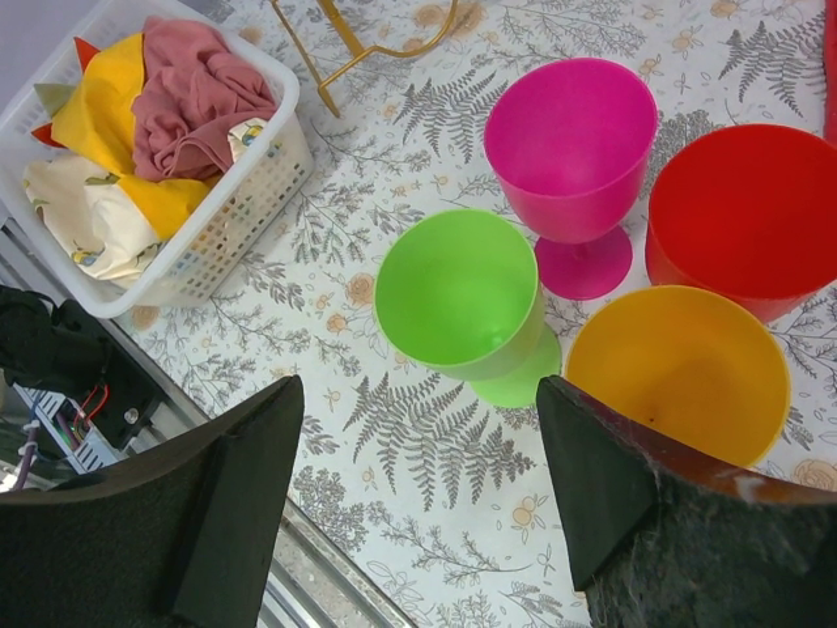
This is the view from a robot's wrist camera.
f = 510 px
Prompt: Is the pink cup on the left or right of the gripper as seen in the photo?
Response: Right

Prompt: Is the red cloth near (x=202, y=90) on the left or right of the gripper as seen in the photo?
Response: Left

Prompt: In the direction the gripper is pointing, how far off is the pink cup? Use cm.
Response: Around 20.3 cm

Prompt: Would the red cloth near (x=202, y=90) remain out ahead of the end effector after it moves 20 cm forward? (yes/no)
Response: Yes

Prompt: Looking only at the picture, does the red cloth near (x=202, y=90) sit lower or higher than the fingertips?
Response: Higher

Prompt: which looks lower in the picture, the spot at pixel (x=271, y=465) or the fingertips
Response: The spot at pixel (x=271, y=465)

